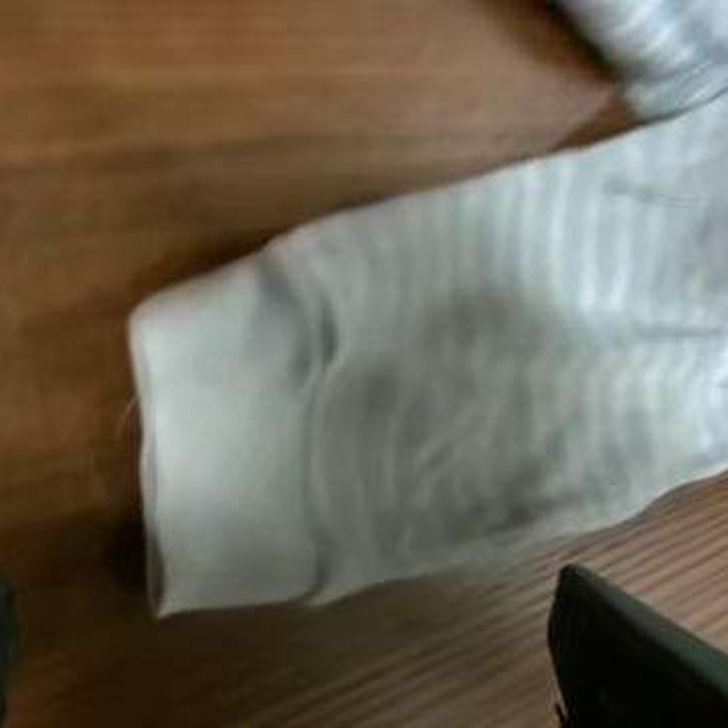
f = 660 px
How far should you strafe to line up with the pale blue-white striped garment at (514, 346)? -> right: 5.9 cm
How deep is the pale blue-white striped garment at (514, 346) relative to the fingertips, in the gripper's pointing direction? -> 8.3 cm
